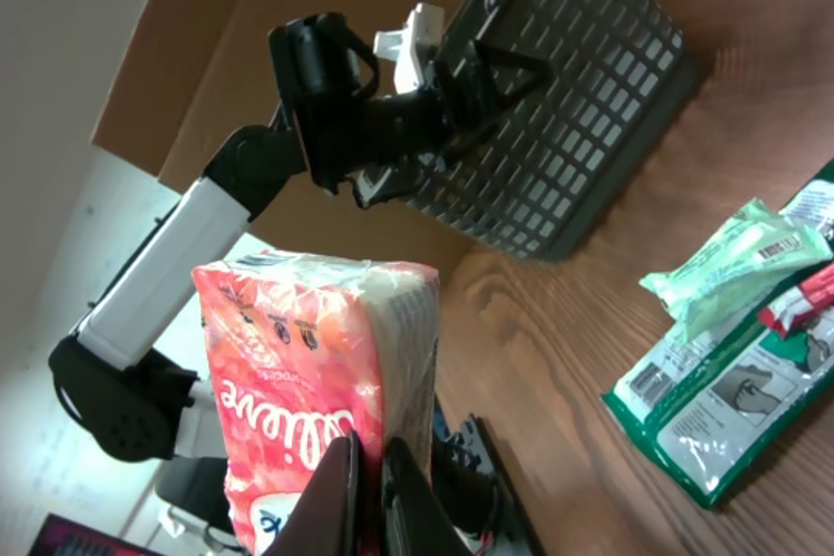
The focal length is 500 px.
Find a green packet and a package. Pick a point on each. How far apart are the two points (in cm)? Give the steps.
Green packet: at (717, 391), depth ≈ 38.4 cm
Package: at (765, 246), depth ≈ 37.8 cm
Difference across the image ≈ 11.7 cm
Depth difference = 38.4 - 37.8 = 0.6 cm
Total distance = √(difference across the image² + depth difference²) = √(11.7² + 0.6²) = 11.7 cm
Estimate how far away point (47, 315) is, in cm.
289.7
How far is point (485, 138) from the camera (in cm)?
49.3
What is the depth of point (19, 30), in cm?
240.6
